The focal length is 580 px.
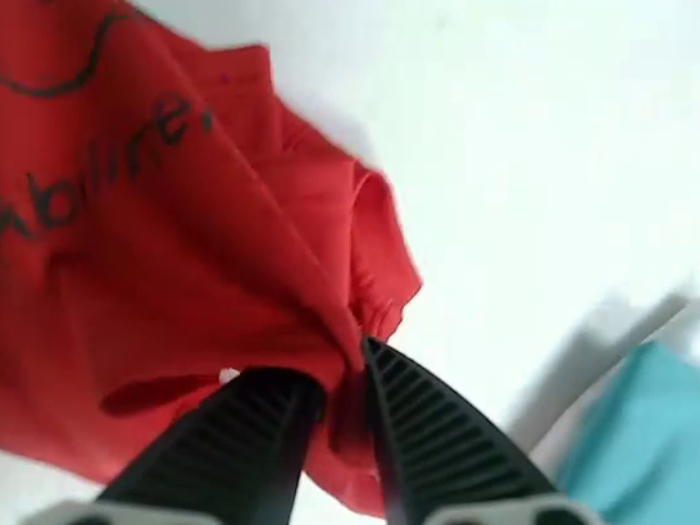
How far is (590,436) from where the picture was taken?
0.218 metres

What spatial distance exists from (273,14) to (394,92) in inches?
2.03

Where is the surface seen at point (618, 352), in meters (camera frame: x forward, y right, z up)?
(0.242, 0.114, -0.039)

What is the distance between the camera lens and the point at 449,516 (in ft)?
0.249

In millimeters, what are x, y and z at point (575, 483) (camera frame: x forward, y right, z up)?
(211, 83, -82)

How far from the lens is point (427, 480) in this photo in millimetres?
88

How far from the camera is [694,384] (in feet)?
0.715

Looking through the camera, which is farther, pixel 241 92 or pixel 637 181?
pixel 637 181

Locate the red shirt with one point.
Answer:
[145, 213]

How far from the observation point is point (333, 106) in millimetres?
218

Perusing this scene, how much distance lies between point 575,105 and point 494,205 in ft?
0.172

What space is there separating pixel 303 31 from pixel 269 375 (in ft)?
0.472

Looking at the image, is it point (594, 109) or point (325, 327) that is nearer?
point (325, 327)

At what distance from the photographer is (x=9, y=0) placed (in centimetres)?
17.7

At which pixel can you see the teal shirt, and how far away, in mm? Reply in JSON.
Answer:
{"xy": [671, 459], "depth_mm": 214}

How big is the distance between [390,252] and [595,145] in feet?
0.336

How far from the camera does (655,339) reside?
0.234m

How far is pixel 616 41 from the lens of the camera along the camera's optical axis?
23.1 cm

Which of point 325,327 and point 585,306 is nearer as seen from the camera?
point 325,327
